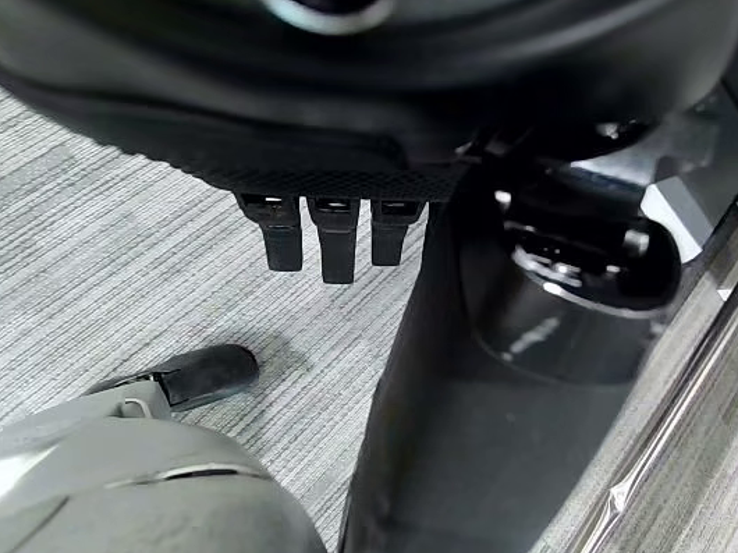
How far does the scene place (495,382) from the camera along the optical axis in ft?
0.201

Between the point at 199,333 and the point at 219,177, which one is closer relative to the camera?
the point at 219,177

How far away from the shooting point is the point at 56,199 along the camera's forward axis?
0.535 metres

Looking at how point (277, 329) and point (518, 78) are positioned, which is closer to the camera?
point (518, 78)

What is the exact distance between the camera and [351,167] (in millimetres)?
71

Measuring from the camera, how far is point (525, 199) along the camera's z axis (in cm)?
6.0

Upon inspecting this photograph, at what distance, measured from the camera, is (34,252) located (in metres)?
0.523

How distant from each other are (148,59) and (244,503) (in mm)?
116

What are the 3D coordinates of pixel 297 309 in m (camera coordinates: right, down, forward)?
(-0.102, 0.048, 0.610)

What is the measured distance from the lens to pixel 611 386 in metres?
0.059

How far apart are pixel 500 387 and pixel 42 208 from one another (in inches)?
24.91

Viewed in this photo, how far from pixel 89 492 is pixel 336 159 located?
0.402 ft

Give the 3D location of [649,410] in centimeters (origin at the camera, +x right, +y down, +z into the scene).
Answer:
(51.4, 24.5, 74.8)

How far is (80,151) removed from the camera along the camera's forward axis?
21.56 inches

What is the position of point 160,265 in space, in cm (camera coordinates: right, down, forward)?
(-27.0, -1.5, 56.3)

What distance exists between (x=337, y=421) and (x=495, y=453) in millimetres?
581

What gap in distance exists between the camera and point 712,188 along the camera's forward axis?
2.078 feet

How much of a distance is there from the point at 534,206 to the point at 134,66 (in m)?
0.055

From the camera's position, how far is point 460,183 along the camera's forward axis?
0.067m

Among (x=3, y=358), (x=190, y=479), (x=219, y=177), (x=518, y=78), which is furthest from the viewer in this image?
(x=3, y=358)

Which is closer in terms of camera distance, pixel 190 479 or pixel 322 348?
pixel 190 479

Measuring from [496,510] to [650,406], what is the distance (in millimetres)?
864

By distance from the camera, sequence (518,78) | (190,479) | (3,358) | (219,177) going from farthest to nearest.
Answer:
(3,358), (190,479), (219,177), (518,78)
